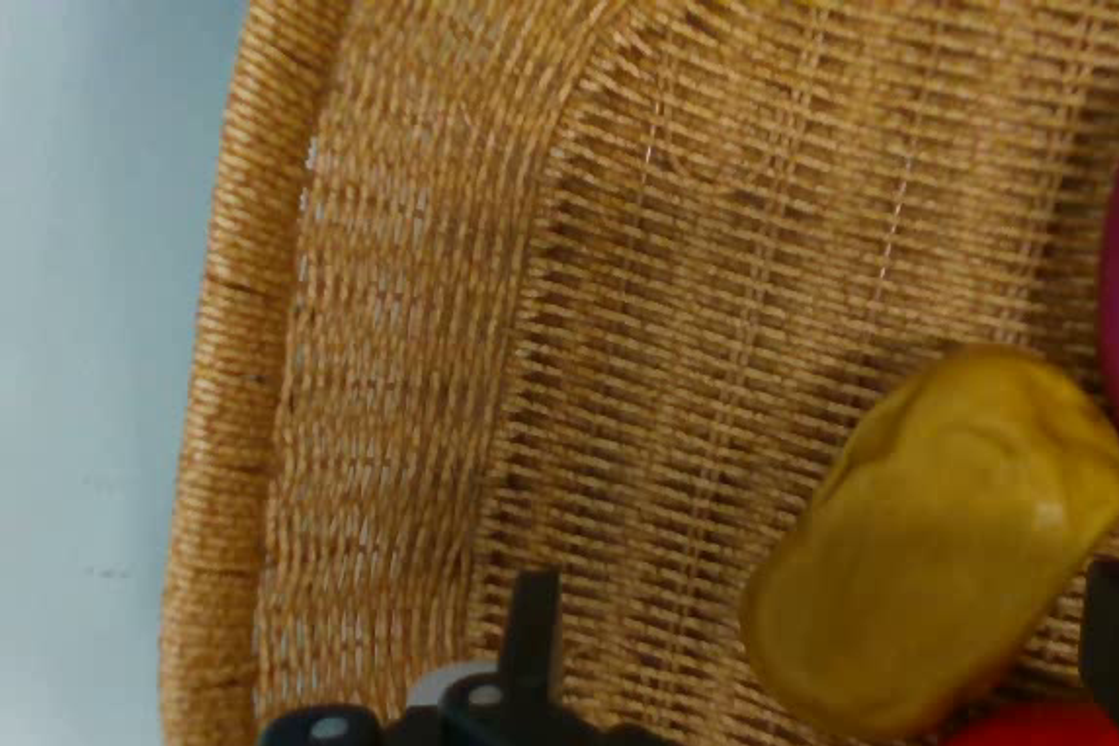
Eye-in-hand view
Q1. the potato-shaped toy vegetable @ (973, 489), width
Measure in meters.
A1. 0.049 meters

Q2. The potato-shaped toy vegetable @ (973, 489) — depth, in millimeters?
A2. 231 millimeters

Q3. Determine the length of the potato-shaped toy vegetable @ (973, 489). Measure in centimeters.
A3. 8.8 centimeters

